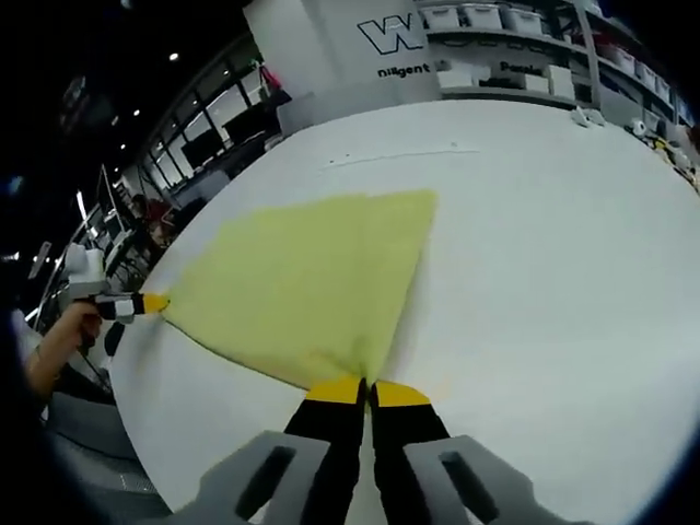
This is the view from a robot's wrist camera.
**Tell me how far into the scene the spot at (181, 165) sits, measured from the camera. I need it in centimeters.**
345.0cm

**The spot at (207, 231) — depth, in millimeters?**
402mm

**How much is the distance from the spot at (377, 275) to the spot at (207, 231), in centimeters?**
42.3cm

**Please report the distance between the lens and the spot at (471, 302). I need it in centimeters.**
14.1cm

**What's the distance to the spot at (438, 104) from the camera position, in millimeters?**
617mm

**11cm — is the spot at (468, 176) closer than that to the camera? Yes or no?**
no

